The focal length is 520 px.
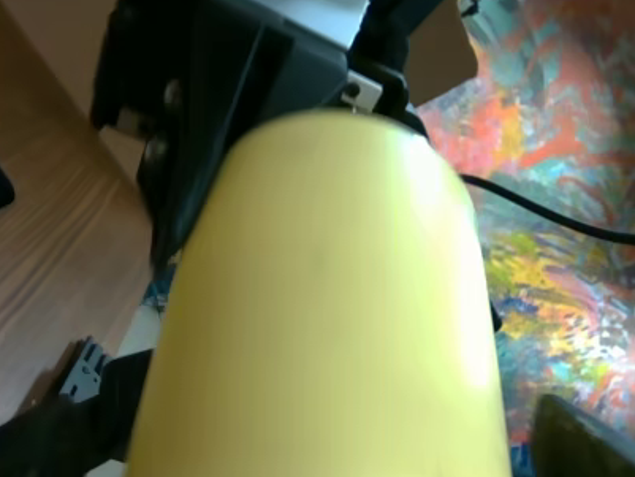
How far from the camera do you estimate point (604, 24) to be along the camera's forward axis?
2.549 meters

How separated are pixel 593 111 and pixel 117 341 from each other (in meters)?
2.728

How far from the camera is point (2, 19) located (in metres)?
0.786

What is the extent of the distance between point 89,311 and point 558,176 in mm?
2688

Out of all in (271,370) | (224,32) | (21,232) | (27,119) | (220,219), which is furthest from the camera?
(27,119)

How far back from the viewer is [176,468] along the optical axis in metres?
0.074

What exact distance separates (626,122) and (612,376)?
1.473 meters

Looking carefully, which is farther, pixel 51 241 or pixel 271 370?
pixel 51 241

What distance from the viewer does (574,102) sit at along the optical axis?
267.3 cm

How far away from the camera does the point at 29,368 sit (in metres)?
0.555

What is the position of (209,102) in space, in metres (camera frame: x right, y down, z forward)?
(-0.028, -0.035, 0.132)

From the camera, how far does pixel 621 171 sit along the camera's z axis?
2.757 metres

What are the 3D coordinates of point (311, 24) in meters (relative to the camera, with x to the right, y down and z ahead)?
(-0.002, -0.067, 0.161)

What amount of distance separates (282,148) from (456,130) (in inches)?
110.63

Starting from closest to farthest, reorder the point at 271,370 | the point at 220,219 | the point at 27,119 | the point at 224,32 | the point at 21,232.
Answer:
1. the point at 271,370
2. the point at 220,219
3. the point at 224,32
4. the point at 21,232
5. the point at 27,119

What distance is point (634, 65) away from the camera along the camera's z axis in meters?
2.594

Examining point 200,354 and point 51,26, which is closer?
point 200,354

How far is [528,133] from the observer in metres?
2.736

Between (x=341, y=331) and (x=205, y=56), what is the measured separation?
3.56 inches

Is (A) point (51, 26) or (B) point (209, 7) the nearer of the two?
(B) point (209, 7)

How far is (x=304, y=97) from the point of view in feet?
0.480

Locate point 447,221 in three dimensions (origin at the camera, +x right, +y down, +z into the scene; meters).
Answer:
(0.026, -0.004, 0.104)

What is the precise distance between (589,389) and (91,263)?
318.7 centimetres
